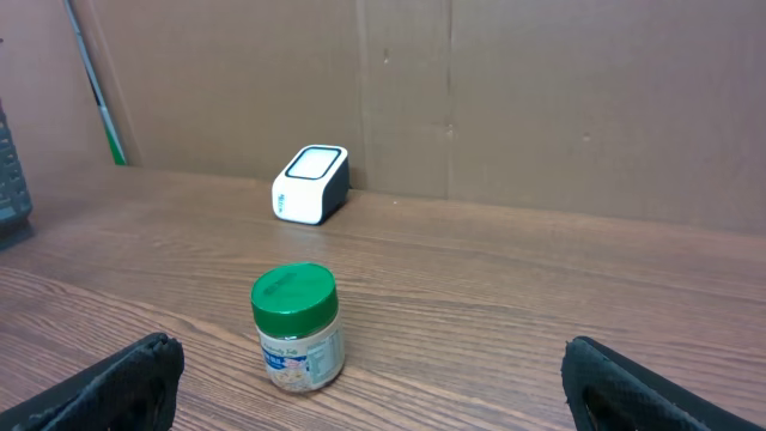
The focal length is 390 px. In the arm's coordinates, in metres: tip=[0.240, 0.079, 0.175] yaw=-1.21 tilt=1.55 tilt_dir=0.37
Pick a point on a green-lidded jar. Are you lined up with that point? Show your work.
Green-lidded jar: at (293, 297)
Spot straight below the gripper: below the picture
Offset right in the picture ≈ -0.070 m
Offset up in the picture ≈ 0.162 m
Picture right, in the arm's axes = (cos(yaw), sin(yaw)) = (cos(-1.21), sin(-1.21)) = (0.353, -0.936)
Picture up, in the arm's axes = (-sin(yaw), cos(yaw)) = (0.936, 0.353)
Move = offset right · picture right + offset up · picture up = -0.070 · (0.353, -0.936) + 0.162 · (0.936, 0.353) = (0.127, 0.123) m
Target = tip + move = (0.240, 0.079) + (0.127, 0.123) = (0.367, 0.202) m
Distance to move = √(0.127² + 0.123²) = 0.177 m
Lined up (within 0.02 m)? 0.177 ≥ 0.02, so no
